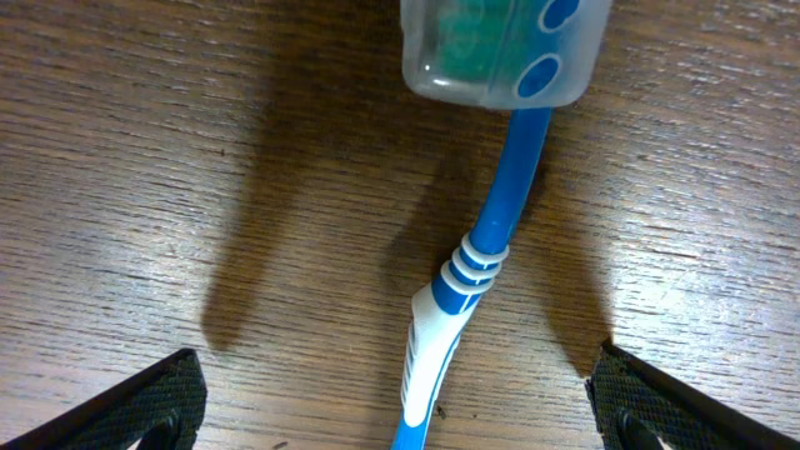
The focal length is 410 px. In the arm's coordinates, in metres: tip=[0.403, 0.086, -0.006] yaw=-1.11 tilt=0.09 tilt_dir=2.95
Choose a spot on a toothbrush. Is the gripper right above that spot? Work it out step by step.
Toothbrush: pixel (501, 63)
Where the gripper would land: (398, 369)
Gap right in the picture: about 0.015 m
Gap up in the picture: about 0.068 m
Picture right, in the arm's axes = (cos(yaw), sin(yaw)) = (cos(-1.11), sin(-1.11)) = (0.445, -0.896)
Picture up, in the arm's axes = (-sin(yaw), cos(yaw)) = (0.896, 0.445)
Move = gap right * picture right + gap up * picture up = 0.015 * (0.445, -0.896) + 0.068 * (0.896, 0.445) = (0.068, 0.017) m
Goal = tip + move = (0.403, 0.086) + (0.068, 0.017) = (0.471, 0.103) m
Distance to move = sqrt(0.068^2 + 0.017^2) = 0.070 m
Lined up (within 0.02 m)? 0.070 >= 0.02, so no
